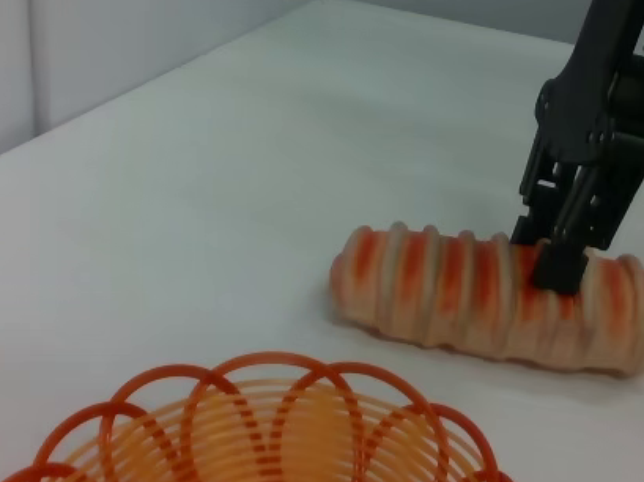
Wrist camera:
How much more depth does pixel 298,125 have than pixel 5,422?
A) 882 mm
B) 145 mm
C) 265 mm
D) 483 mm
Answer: C)
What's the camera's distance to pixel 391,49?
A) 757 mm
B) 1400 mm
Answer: A)
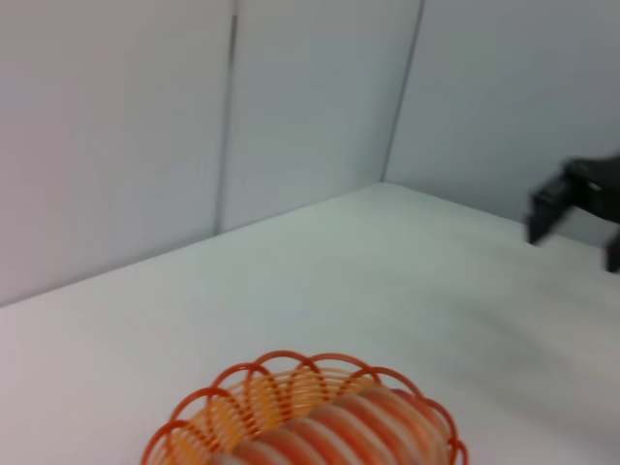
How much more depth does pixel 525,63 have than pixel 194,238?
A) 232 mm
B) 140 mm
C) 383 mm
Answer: A)
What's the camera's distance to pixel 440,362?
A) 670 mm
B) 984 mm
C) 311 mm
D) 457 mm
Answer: D)
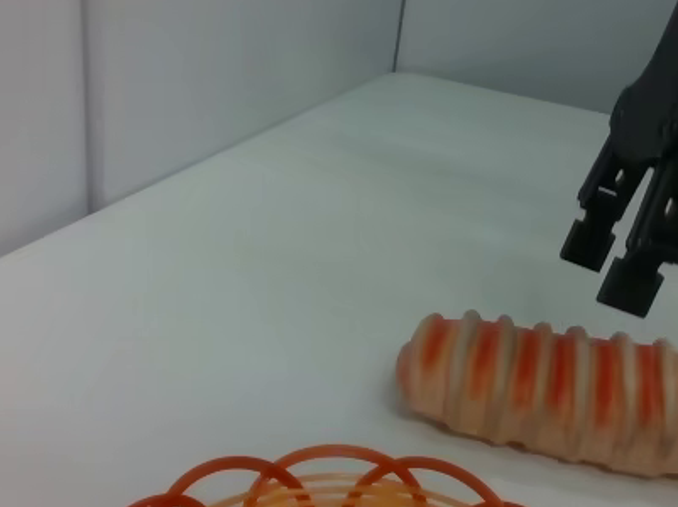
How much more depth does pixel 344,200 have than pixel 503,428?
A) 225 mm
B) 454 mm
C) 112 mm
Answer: A)
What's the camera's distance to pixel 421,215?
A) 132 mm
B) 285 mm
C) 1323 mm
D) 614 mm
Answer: D)
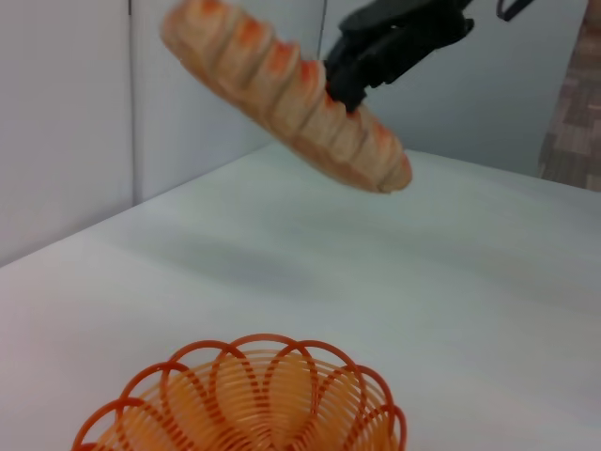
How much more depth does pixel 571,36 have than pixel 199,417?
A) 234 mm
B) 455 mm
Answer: B)
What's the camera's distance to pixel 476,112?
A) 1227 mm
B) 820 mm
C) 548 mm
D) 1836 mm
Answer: B)
